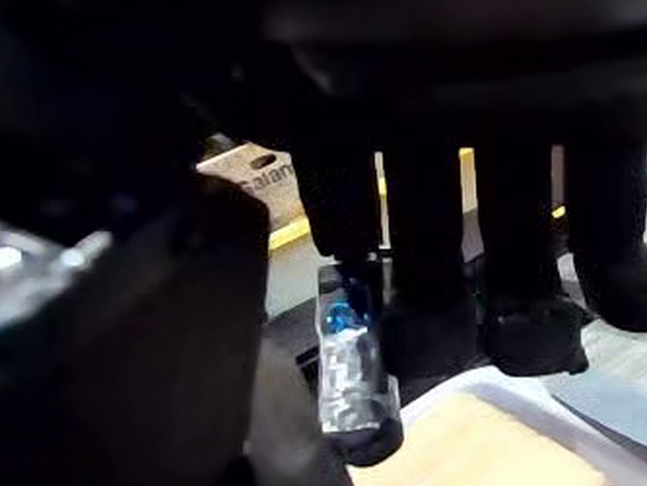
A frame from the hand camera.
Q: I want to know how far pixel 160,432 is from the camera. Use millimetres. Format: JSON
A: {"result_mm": 59}
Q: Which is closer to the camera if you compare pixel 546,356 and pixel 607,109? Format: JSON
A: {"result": "pixel 607,109"}
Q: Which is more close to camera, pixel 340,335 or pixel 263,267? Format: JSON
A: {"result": "pixel 263,267"}
